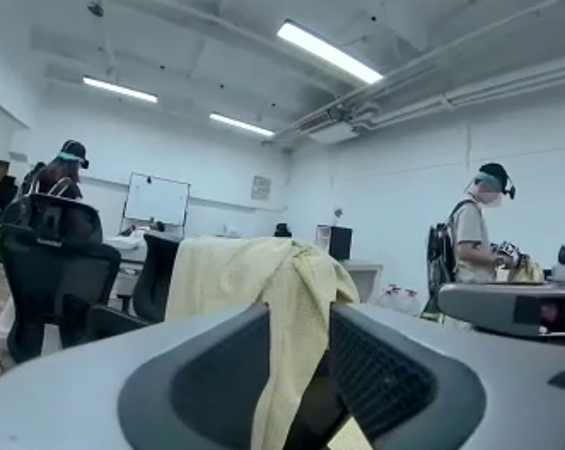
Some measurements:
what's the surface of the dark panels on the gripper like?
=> they have a fine mesh or grid-like texture.
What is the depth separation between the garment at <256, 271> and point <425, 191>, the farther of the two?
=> Around 3.03 m.
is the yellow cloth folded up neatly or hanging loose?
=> it's hanging loose, draped down in the gripper.
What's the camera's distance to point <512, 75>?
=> Around 1.83 m.
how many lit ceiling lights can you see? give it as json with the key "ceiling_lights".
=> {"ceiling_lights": 3}
